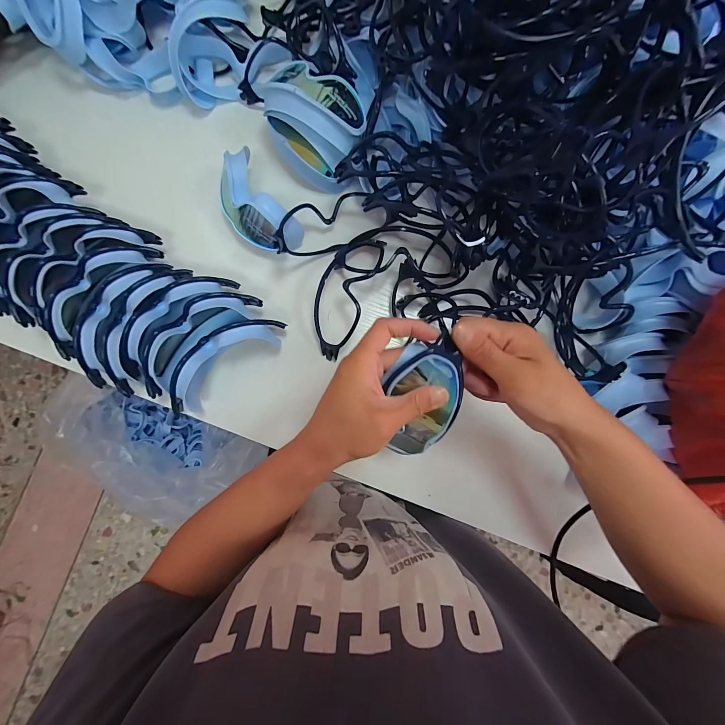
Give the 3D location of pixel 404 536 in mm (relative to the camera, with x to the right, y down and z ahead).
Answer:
(33, 139, 254)

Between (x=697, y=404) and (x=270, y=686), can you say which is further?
(x=697, y=404)

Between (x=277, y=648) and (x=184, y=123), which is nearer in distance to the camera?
(x=277, y=648)

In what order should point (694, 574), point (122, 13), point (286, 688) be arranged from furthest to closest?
1. point (122, 13)
2. point (694, 574)
3. point (286, 688)

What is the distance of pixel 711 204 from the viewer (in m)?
0.336

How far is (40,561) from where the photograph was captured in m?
1.106

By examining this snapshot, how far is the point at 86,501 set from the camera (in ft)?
3.740

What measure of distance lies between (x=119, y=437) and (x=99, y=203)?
768 mm

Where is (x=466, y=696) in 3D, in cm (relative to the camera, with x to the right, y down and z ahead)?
(5.1, 16.4, 15.7)

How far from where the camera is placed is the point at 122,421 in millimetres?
926

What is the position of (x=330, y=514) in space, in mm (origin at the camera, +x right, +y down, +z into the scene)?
(-29, 134, 281)

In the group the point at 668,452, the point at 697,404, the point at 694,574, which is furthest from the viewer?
the point at 668,452

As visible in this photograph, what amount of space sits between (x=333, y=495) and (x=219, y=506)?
10.4 cm

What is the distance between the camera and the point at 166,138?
16.18 inches

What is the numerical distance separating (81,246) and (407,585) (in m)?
0.444

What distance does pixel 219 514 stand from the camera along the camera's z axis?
26.6 centimetres

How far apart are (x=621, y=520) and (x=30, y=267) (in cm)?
57.8

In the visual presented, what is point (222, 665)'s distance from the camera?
171 mm

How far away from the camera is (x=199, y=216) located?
39.4cm

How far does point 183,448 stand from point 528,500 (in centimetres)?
98.5

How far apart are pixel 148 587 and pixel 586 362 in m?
0.495

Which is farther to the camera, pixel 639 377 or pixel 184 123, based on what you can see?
pixel 184 123

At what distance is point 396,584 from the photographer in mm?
213
